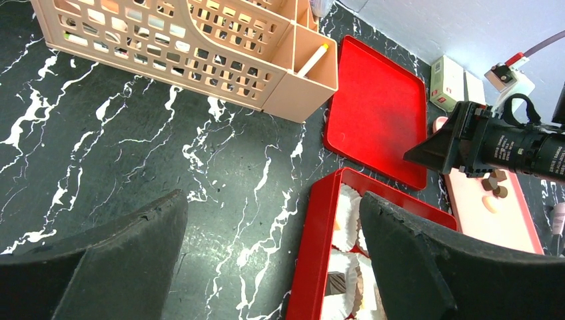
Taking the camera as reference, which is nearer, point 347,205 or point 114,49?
point 114,49

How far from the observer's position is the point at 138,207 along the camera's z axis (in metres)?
0.296

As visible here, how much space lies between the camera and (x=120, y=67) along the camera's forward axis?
0.336 metres

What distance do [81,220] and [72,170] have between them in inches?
2.02

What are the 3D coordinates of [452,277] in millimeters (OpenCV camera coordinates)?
(43, 28, 71)

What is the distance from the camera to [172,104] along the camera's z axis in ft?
1.150

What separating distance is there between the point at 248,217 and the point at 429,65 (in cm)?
55.3

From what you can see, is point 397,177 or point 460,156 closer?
point 460,156

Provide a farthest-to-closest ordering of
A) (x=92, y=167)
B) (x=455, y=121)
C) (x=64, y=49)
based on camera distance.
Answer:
(x=455, y=121) → (x=64, y=49) → (x=92, y=167)

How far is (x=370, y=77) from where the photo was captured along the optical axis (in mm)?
529

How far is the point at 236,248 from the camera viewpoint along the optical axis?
0.323 meters

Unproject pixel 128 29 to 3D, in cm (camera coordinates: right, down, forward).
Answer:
(-15.0, -13.4, 28.8)

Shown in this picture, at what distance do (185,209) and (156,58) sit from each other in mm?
241

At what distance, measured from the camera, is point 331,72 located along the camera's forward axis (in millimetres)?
371

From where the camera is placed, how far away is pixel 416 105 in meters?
0.558

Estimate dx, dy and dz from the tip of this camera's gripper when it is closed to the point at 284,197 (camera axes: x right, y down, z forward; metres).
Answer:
(0.012, 0.026, 0.221)

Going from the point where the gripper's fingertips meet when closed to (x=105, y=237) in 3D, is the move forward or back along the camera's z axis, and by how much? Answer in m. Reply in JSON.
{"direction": "back", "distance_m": 0.065}

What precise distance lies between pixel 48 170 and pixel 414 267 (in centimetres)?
32.3

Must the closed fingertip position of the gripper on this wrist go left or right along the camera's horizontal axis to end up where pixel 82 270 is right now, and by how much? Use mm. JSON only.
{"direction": "left", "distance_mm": 45}

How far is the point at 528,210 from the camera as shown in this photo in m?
0.598

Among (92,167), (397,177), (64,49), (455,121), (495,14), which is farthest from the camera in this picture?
(495,14)

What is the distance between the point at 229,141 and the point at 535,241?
24.55 inches

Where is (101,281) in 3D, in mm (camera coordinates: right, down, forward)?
(-47, 32, 77)

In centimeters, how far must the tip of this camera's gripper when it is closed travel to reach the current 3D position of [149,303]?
7.2

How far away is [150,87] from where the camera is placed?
346 mm

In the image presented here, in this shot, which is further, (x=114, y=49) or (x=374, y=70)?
(x=374, y=70)

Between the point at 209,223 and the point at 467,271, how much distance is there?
28.4cm
